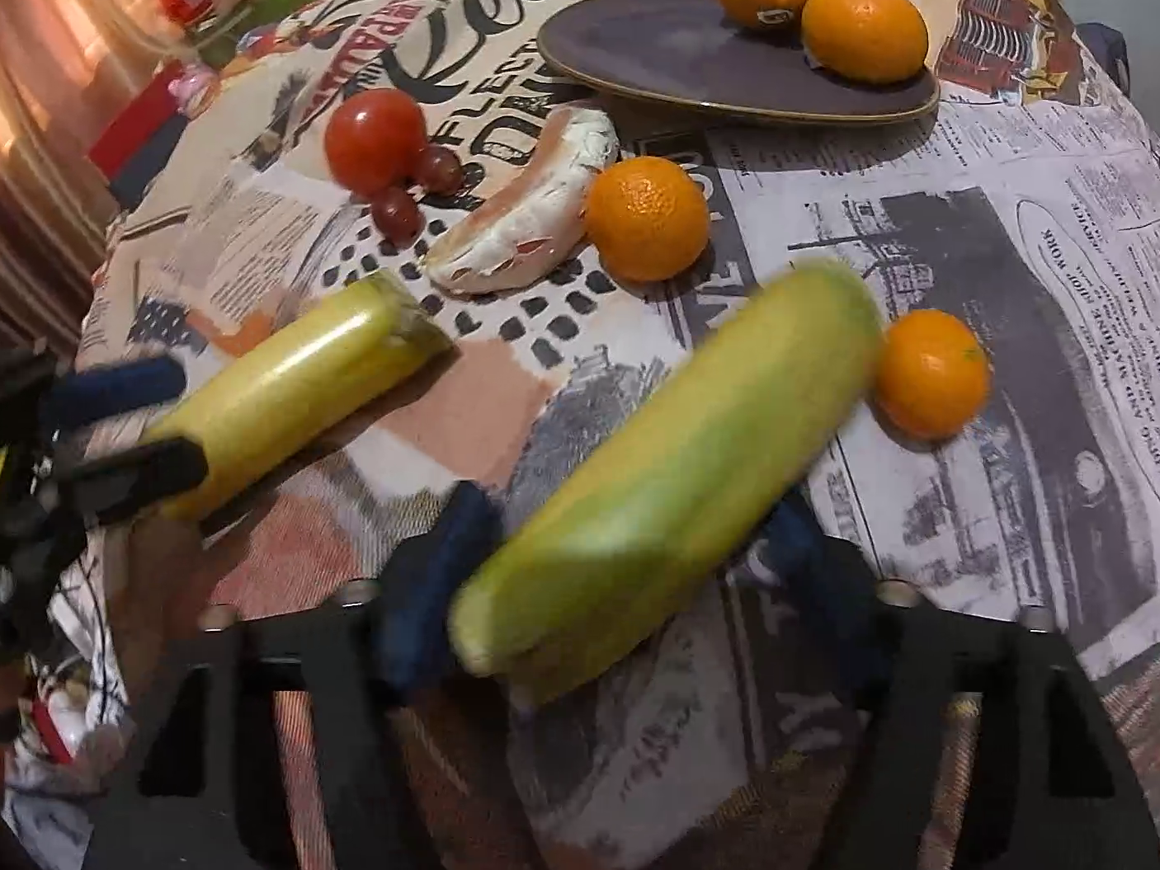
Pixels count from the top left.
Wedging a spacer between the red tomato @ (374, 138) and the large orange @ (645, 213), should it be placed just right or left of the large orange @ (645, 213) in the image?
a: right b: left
b: left
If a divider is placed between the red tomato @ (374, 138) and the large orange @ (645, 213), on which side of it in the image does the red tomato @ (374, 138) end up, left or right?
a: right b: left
b: left
